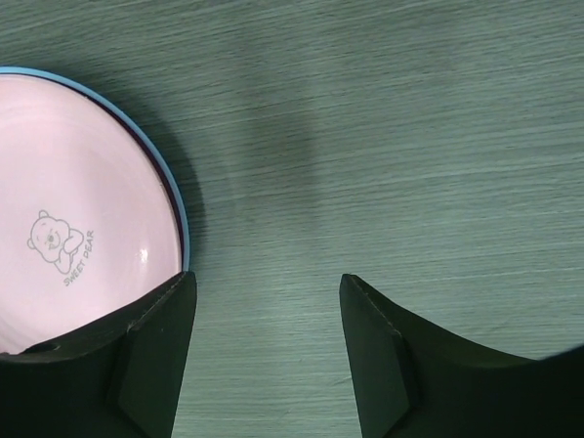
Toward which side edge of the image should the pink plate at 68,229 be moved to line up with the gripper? right
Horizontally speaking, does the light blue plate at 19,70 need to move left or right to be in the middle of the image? right
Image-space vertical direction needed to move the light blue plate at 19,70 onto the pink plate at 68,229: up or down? down
